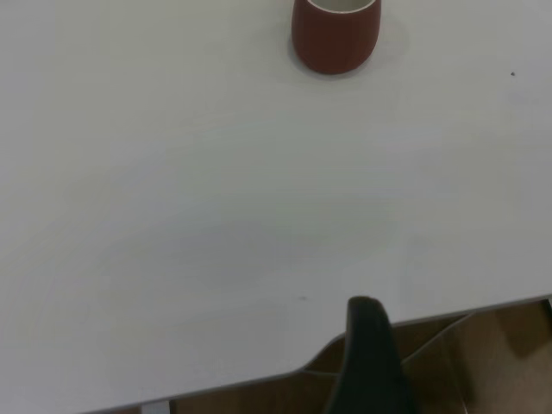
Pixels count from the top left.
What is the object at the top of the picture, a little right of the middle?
It is a reddish-brown cup or small pot with a pale inside, partly cut off by the top edge.
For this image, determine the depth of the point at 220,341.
around 467 mm
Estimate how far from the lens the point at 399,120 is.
around 557 mm
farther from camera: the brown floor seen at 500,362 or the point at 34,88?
the brown floor seen at 500,362
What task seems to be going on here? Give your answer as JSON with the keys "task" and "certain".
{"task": "Nothing is being held or moved in view, so the task isn't clear; it may involve reaching for the item on the table.", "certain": false}
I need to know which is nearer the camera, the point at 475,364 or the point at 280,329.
the point at 280,329
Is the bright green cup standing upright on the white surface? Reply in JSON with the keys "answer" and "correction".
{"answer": "There is no bright green cup in view, but a cup-like object does stand upright on the white surface.", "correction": "It is dark reddish-brown, not bright green."}
